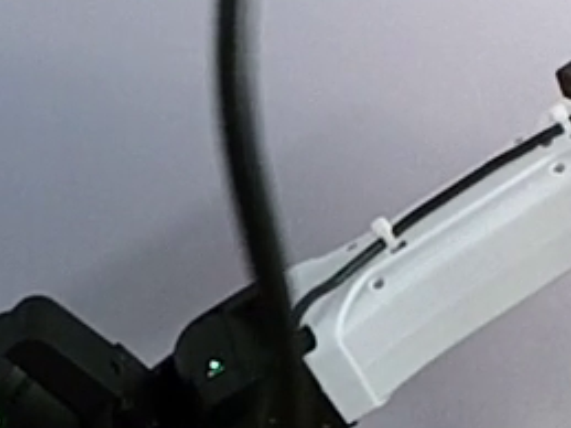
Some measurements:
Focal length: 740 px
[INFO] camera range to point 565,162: 30.6 cm
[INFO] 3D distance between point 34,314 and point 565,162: 23.4 cm
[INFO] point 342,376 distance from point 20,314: 13.8 cm
